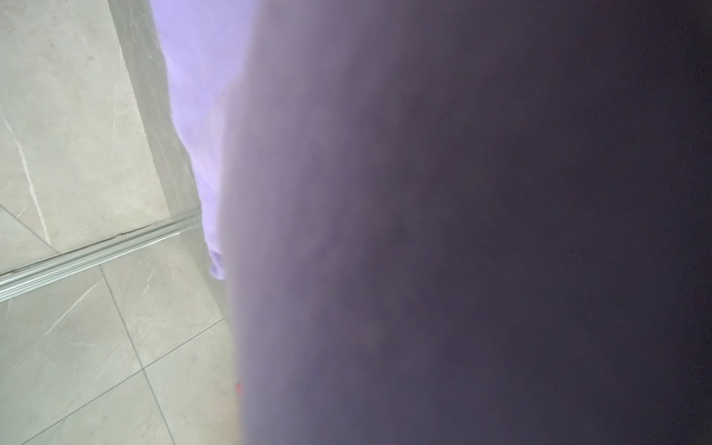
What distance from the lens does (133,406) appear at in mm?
518

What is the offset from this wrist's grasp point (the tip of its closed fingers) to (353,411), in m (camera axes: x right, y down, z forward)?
(0.004, -0.007, -0.033)

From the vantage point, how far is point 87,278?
0.586m

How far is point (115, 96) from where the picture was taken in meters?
0.389

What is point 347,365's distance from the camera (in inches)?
2.52

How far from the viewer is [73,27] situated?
1.009ft

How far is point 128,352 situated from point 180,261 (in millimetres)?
217

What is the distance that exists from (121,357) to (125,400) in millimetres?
82

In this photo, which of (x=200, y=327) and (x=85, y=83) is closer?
(x=85, y=83)

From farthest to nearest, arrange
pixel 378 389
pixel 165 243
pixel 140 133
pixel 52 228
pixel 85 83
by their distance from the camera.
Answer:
pixel 165 243 > pixel 52 228 > pixel 140 133 > pixel 85 83 > pixel 378 389

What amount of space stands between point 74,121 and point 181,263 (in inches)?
15.44

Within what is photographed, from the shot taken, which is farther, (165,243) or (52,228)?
(165,243)

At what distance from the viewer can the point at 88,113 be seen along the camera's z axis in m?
0.386

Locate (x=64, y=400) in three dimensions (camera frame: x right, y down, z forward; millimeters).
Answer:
(-537, 324, 484)

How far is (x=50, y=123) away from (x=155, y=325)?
43.3 cm

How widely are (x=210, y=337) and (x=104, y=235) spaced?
34.1cm

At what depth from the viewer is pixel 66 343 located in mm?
522

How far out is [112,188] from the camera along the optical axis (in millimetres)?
513

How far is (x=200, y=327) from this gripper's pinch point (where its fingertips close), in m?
0.671

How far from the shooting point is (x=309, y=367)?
0.240 ft

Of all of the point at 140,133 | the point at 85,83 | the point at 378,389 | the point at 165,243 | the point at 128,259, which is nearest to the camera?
the point at 378,389

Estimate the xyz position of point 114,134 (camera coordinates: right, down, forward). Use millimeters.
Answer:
(-389, -145, 431)

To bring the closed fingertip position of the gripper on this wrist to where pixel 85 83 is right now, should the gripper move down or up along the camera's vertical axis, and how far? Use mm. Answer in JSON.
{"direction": "up", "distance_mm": 238}

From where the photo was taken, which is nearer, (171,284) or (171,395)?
(171,395)

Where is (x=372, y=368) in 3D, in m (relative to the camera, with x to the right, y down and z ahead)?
(0.008, 0.033, 0.060)

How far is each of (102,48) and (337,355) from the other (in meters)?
0.491

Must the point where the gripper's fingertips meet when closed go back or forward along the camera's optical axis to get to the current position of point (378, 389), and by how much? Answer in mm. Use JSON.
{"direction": "back", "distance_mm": 36}
